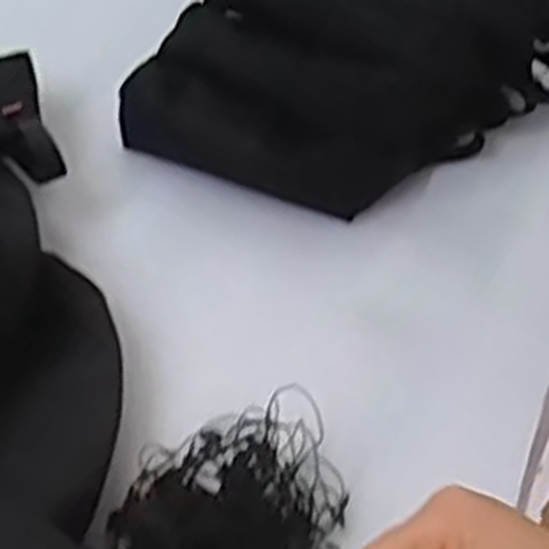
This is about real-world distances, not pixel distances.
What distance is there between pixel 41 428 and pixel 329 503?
0.140 m

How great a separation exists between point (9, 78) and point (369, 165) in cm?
22.5

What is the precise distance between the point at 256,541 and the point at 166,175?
23.3cm

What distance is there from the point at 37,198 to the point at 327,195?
0.543ft

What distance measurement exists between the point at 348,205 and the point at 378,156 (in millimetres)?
34

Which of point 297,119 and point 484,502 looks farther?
point 297,119

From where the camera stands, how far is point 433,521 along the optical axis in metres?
0.339

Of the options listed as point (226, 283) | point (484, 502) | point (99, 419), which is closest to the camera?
point (484, 502)

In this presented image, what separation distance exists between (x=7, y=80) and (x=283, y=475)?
29.6 cm

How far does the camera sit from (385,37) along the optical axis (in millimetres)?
579

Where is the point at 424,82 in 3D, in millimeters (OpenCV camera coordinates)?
(88, -113, 588)

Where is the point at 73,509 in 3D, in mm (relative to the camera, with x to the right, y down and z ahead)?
(-92, 107, 491)

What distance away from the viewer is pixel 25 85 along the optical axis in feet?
2.028

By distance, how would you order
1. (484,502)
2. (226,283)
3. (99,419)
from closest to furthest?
(484,502) → (99,419) → (226,283)

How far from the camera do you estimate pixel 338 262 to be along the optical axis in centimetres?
57.4

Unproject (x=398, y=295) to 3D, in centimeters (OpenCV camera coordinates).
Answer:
(7.0, 1.1, 57.4)

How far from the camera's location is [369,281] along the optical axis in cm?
57.3

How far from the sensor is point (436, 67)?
0.592 meters

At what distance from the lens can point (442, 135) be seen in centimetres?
59.9

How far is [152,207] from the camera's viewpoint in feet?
1.964

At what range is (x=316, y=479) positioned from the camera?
1.636 feet

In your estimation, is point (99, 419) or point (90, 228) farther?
point (90, 228)
